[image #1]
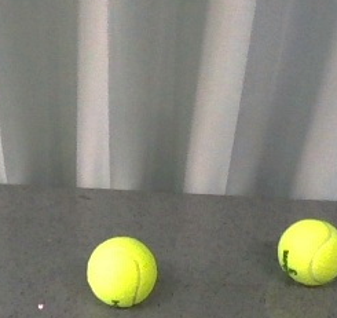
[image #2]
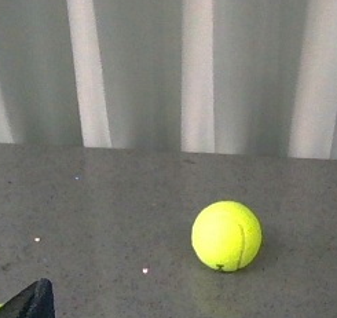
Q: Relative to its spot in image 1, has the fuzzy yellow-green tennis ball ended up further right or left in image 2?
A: Right
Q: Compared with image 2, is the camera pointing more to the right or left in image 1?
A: Right
